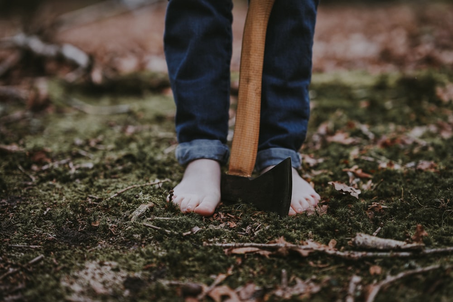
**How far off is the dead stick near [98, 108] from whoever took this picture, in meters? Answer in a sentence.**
Relative to the camera, the dead stick near [98, 108] sits at a depth of 1.499 meters.

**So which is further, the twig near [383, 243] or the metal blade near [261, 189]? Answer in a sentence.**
Of the twig near [383, 243] and the metal blade near [261, 189], the more remote from the camera is the metal blade.

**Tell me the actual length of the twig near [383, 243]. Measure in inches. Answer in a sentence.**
At its longest, the twig near [383, 243] measures roughly 4.4 inches.

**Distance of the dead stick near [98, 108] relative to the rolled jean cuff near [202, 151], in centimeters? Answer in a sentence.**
From the rolled jean cuff near [202, 151] to the dead stick near [98, 108] it is 70.5 centimeters.

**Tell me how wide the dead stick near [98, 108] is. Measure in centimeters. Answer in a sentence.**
From the image, the width of the dead stick near [98, 108] is estimated at 2.8 centimeters.

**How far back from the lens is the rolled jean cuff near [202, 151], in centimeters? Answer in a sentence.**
The estimated depth of the rolled jean cuff near [202, 151] from the camera is 91.5 centimeters.

